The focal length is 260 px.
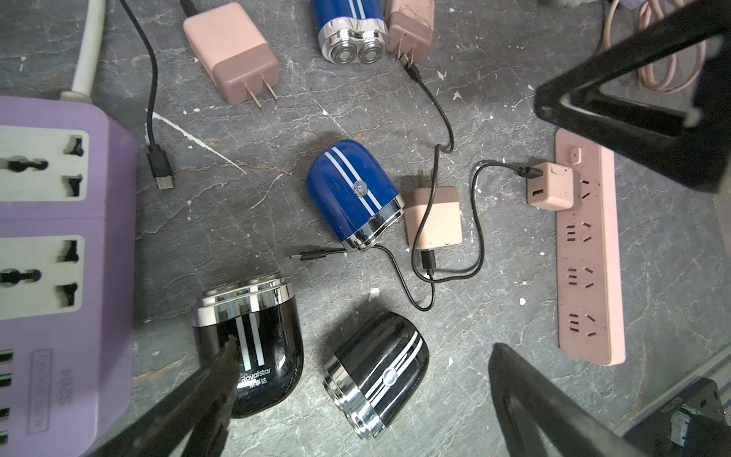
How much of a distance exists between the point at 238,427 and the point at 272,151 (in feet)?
0.572

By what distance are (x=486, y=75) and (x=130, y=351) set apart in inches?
14.32

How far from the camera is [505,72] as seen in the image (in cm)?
28.4

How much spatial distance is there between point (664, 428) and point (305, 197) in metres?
0.478

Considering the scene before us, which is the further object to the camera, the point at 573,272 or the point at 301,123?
the point at 573,272

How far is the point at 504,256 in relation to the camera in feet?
0.830

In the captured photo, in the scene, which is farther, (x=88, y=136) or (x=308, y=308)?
(x=308, y=308)

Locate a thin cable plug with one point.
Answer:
(313, 255)

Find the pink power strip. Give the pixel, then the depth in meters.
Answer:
(585, 277), 0.250 meters

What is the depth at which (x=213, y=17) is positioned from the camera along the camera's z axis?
16.1cm

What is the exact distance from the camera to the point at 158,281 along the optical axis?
0.517 ft

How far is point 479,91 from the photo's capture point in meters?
0.267

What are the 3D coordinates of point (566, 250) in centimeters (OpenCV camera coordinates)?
(21.2, 3.2, 26.7)

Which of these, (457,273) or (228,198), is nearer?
(228,198)

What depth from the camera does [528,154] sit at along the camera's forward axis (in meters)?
0.280

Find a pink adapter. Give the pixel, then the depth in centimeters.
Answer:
(435, 218), 20.0 centimeters

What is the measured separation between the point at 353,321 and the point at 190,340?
106 mm

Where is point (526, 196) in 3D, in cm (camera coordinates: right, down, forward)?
(17.3, -2.2, 27.2)

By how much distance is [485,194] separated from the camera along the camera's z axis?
0.254 metres

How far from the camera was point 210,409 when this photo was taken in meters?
0.079

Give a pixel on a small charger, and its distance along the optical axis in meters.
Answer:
(552, 187), 0.249 meters
